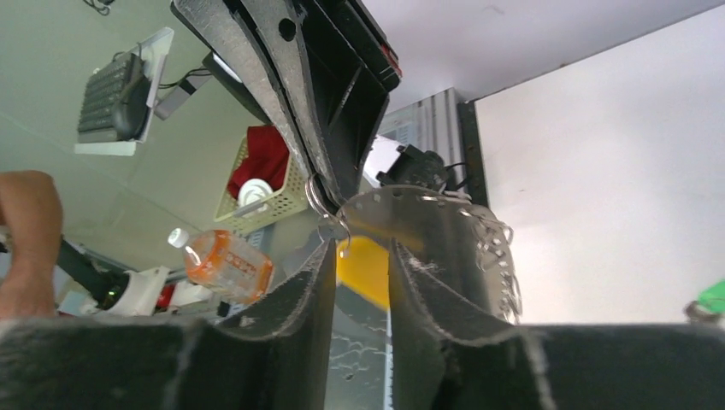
the bottle @ (230, 268) - width: 10.0 centimeters
est. length of the bottle @ (230, 268): 19.6 centimeters
